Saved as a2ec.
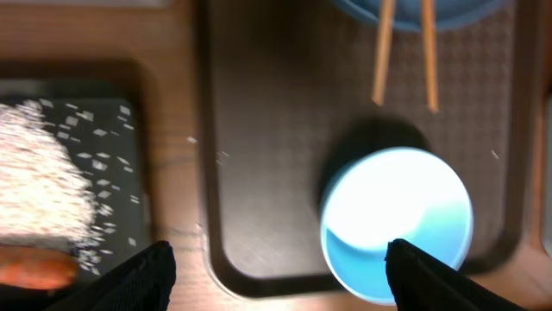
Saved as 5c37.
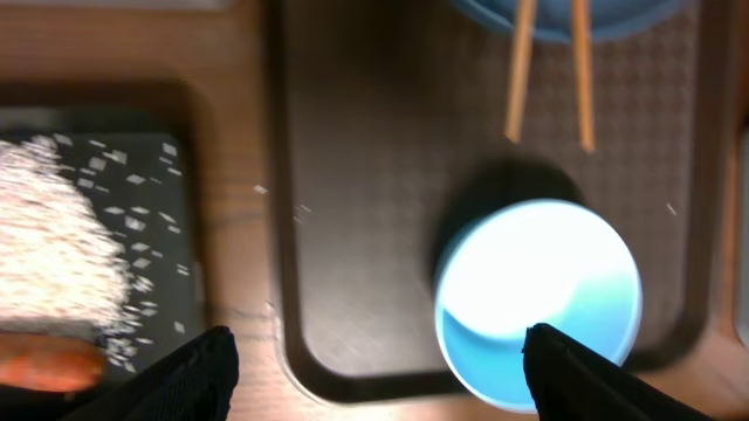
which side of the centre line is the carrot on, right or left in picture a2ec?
left

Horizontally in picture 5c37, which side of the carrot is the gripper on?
right

